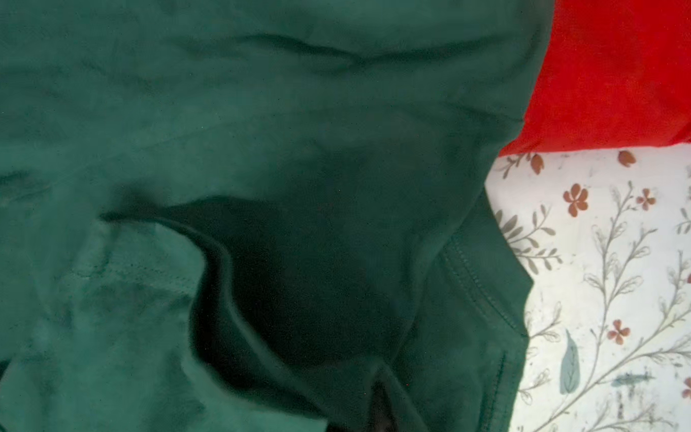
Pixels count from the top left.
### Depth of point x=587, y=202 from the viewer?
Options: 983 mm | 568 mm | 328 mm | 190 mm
190 mm

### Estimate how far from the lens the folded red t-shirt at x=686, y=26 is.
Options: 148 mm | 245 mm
148 mm

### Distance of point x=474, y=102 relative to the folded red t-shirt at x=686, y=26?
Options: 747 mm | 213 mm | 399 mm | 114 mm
114 mm

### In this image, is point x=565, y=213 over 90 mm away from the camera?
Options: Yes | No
Yes

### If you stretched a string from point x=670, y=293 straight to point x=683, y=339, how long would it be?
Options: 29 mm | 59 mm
29 mm

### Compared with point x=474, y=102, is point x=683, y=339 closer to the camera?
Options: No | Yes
No

